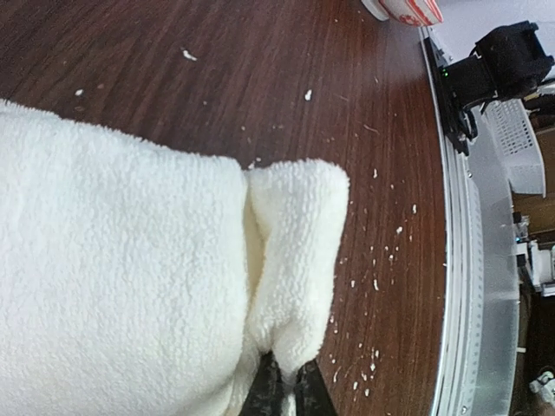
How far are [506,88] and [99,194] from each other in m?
0.389

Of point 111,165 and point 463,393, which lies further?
point 463,393

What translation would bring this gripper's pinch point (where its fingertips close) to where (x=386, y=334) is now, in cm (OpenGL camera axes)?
(5.9, -1.6, -6.3)

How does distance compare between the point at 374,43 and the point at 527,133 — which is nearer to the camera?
the point at 374,43

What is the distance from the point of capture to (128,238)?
66mm

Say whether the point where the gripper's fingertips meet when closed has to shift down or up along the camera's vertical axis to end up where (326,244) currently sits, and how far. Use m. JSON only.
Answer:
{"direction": "up", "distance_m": 0.045}

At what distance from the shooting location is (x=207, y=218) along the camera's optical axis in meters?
0.079

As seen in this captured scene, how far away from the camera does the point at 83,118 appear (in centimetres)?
7.7

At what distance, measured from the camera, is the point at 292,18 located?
15.7 cm

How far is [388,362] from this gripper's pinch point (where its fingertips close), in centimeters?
9.3

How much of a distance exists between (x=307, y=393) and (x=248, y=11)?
0.175 metres

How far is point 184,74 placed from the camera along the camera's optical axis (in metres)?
0.104

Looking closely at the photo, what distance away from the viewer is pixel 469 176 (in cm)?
32.5

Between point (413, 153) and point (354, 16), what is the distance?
13.6 cm

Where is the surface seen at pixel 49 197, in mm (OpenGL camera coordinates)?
(-57, 5, -55)

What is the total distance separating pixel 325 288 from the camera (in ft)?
0.276

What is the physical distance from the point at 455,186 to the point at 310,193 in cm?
27.0

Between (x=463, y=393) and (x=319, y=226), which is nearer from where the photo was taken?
(x=319, y=226)

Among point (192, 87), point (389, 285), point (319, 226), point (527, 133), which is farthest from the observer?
point (527, 133)

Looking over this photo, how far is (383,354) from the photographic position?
15.2 cm

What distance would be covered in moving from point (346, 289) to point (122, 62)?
0.141 m

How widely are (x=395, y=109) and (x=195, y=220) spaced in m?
0.204

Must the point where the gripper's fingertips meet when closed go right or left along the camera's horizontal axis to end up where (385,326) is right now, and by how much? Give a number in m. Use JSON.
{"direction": "right", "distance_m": 0.058}

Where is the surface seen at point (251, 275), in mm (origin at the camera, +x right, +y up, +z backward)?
(-10, -17, -86)

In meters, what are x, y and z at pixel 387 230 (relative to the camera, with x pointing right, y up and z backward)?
(0.063, -0.008, -0.173)

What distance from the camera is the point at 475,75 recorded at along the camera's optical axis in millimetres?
285

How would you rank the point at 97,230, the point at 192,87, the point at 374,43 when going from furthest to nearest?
the point at 374,43, the point at 192,87, the point at 97,230
